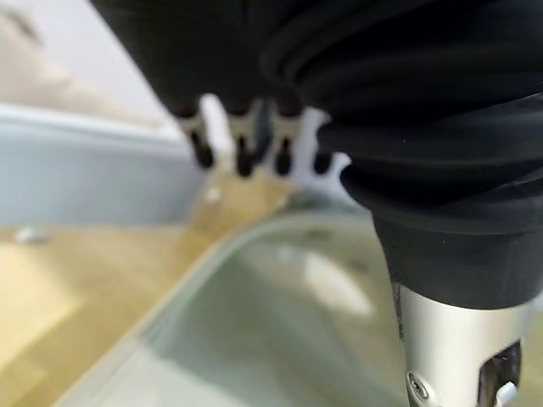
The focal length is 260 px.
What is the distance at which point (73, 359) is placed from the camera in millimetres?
148

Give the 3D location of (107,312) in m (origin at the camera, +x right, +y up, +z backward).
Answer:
(-0.107, -0.059, -0.169)

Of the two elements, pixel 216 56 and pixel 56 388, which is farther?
pixel 56 388

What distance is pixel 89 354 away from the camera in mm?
151

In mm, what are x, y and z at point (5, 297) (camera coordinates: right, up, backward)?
(-168, -49, -163)

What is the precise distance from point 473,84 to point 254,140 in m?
0.109

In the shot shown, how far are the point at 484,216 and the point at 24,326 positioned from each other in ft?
0.737

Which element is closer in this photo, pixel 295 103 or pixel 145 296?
pixel 295 103

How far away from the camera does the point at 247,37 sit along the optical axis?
64 millimetres

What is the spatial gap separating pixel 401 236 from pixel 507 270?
0.084 ft

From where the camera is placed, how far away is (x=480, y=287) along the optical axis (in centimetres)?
6.6

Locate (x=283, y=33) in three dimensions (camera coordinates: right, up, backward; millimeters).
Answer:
(1, 39, -56)

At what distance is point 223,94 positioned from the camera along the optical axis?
0.301 feet

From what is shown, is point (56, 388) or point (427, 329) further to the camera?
point (56, 388)

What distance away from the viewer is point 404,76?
4.9 centimetres

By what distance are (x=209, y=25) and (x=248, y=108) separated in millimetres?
39

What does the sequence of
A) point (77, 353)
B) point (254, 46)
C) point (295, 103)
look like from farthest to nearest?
point (77, 353)
point (295, 103)
point (254, 46)

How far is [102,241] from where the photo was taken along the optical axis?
0.203 m

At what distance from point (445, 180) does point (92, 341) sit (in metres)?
0.193

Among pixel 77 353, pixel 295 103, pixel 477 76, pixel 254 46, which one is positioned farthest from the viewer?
pixel 77 353

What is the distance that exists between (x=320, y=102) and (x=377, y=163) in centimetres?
2.1

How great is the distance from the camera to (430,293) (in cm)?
7.4

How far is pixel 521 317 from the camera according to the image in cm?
7.2
